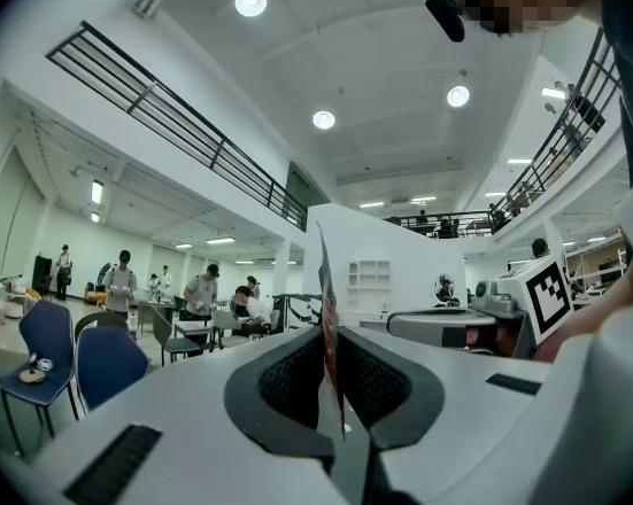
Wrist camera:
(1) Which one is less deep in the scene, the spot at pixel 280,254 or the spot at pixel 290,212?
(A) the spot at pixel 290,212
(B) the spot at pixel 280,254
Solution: (B) the spot at pixel 280,254
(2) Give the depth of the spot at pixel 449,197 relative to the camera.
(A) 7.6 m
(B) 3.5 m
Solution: (A) 7.6 m
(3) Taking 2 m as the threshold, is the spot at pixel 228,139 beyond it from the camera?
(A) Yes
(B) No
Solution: (A) Yes
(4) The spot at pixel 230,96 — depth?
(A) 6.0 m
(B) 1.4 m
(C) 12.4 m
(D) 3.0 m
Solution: (D) 3.0 m
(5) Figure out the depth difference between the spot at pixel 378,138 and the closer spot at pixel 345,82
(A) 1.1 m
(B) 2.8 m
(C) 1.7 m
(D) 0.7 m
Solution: (C) 1.7 m
